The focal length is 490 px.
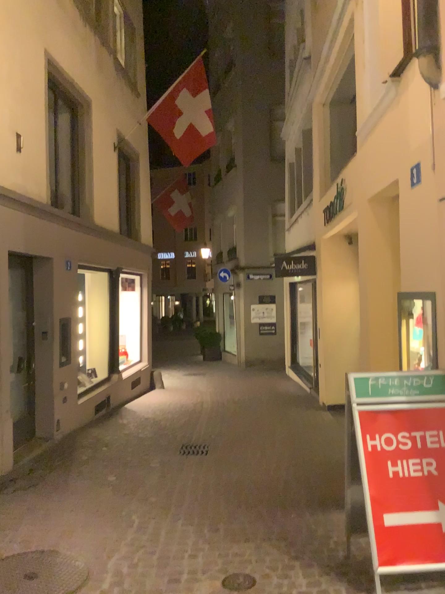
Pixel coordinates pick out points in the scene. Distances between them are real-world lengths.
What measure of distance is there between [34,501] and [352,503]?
8.60 feet

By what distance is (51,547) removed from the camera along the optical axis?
3.29 m

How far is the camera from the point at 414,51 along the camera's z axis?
3189 mm

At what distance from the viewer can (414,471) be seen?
113 inches

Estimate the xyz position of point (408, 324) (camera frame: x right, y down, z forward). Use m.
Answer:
(1.51, 0.28, 4.01)

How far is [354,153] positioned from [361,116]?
44 centimetres

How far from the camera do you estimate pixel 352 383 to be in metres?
3.03

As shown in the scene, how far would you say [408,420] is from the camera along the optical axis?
2.94 metres

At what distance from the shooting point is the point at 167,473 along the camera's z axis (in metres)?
4.97

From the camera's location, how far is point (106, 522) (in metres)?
3.73

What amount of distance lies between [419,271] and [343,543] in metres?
2.00

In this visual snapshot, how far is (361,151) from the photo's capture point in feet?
15.8

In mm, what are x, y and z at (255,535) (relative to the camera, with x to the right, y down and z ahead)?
(232, 1704, 3430)

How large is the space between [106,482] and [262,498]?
1.52 m

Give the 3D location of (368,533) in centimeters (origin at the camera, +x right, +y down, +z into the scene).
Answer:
(82, 135, 274)

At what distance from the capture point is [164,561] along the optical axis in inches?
121
